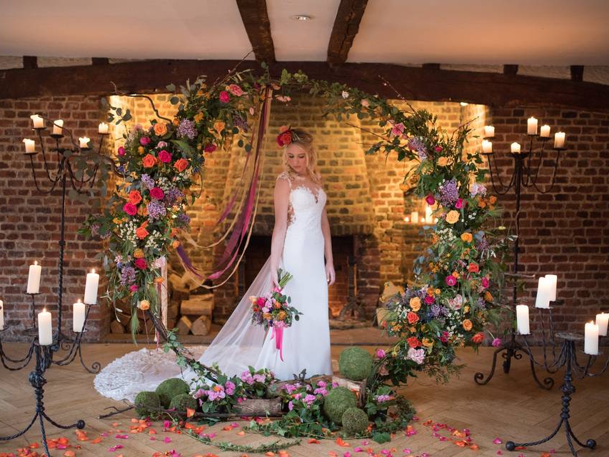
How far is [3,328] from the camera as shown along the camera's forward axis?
3.69 metres

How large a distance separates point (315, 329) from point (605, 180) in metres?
3.59

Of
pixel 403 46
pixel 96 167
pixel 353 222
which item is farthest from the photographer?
pixel 353 222

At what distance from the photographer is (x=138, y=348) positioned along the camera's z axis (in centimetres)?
601

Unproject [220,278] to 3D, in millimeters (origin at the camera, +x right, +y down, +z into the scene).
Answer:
(-991, 584, 7411)

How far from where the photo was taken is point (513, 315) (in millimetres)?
4612

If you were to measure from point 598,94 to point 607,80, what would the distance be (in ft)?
0.56

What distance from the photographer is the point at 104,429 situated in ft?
12.8

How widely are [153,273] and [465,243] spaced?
6.81 feet

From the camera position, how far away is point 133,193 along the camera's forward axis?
13.2 ft

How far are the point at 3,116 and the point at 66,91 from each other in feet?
2.26

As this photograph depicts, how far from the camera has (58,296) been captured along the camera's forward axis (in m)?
6.13

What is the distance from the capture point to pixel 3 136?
610 centimetres

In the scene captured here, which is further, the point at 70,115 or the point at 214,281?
the point at 214,281

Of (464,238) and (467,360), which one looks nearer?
(464,238)

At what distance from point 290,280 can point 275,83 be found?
4.62ft

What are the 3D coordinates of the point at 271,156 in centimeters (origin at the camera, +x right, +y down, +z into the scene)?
(-38, -84, 731)

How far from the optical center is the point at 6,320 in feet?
20.3

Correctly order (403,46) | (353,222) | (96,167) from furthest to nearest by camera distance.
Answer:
1. (353,222)
2. (403,46)
3. (96,167)

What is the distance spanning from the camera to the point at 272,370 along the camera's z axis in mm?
4494

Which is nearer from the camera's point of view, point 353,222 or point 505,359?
point 505,359

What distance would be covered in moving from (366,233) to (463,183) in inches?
122

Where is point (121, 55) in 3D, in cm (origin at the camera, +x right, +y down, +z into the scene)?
(-169, -159, 580)
